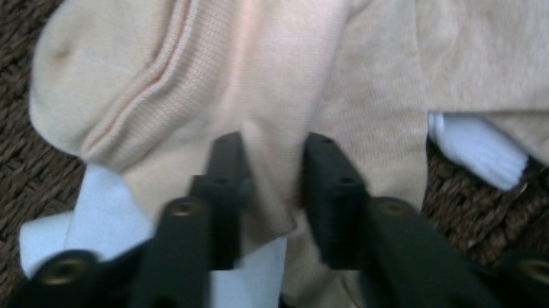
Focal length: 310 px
What is the longest dimension of the white sock located at (472,142)? (Unit: centimeters) Answer in JSON.
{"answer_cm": 4.5}
What distance separates the white sock located at (472,142) from the camera? (Unit: centimeters) Answer in JSON.
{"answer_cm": 12.7}
I'm about to grab the white sock located at (472,142). How wide is it? (Unit: centimeters) Answer in JSON.
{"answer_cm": 1.9}
